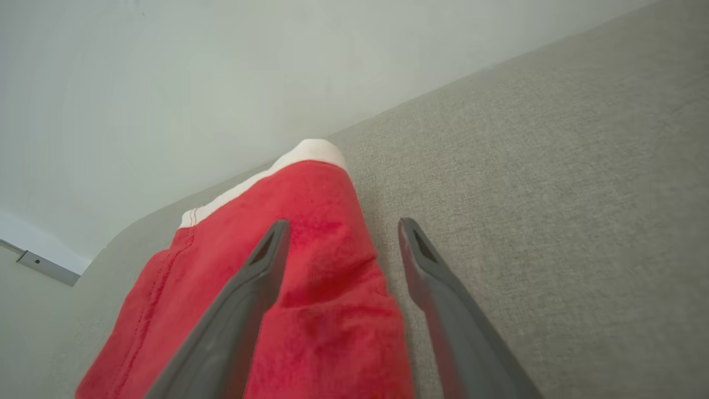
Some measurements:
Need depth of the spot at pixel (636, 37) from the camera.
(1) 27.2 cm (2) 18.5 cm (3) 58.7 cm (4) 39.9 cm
(2)
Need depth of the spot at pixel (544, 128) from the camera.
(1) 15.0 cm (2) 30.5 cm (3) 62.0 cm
(1)
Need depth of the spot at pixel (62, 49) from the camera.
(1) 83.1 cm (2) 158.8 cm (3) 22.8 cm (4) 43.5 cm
(4)
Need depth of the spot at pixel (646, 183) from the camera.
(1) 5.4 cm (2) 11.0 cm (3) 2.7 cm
(2)
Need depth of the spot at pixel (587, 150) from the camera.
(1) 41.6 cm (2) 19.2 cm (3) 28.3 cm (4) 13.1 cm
(4)
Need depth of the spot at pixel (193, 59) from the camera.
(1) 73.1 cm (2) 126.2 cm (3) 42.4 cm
(3)
